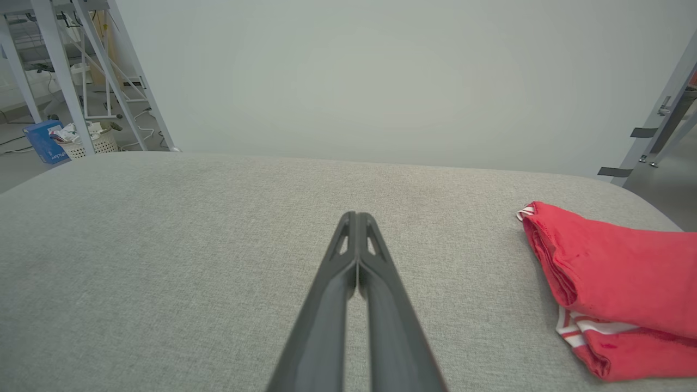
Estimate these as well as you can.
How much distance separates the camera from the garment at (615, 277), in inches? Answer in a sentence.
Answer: The depth of the garment at (615, 277) is 8.3 in.
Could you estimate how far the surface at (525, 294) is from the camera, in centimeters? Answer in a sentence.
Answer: Relative to the camera, the surface at (525, 294) sits at a depth of 23.4 cm.
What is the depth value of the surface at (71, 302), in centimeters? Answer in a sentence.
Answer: The estimated depth of the surface at (71, 302) from the camera is 24.4 cm.
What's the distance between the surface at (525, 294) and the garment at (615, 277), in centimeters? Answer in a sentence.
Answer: Going straight from the surface at (525, 294) to the garment at (615, 277) covers 7.0 cm.
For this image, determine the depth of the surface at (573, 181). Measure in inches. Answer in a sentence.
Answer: The surface at (573, 181) has a depth from the camera of 16.3 in.
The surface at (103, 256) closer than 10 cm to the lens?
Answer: no
